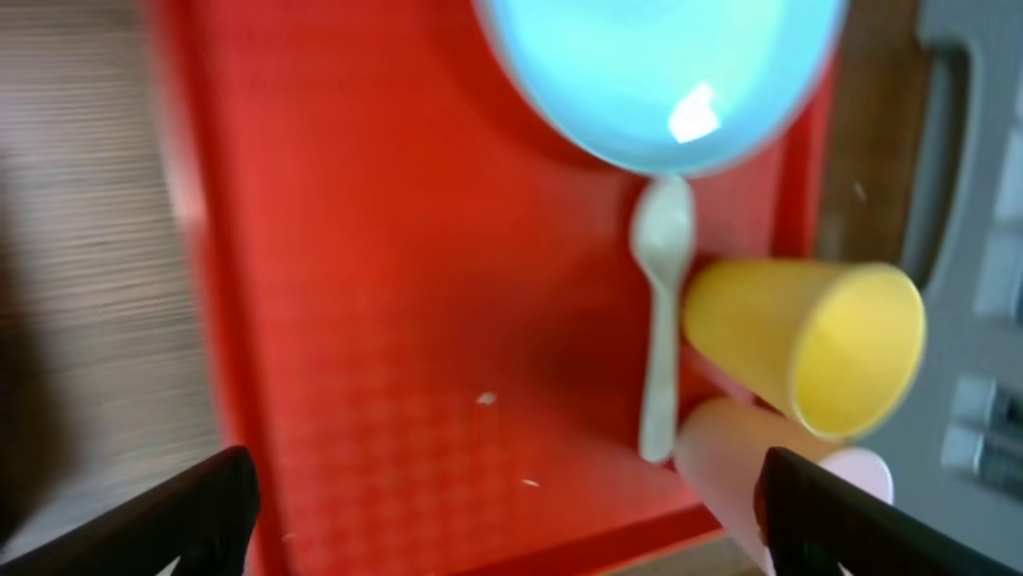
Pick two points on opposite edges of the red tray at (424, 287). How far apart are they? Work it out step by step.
Real size ~ 18.9 cm
Edges: (207, 320), (625, 232)
Size in the image = sqrt((625 - 207)**2 + (320 - 232)**2) = 427 px
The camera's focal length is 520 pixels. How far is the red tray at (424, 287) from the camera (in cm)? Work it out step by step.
Depth = focal length * real size / size in the image = 520 * 18.9 / 427 = 23.0 cm
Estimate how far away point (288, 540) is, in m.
0.240
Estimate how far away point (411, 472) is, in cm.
25.3
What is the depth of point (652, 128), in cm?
25.0
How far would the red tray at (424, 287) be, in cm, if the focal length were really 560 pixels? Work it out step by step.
Depth = focal length * real size / size in the image = 560 * 18.9 / 427 = 24.8 cm
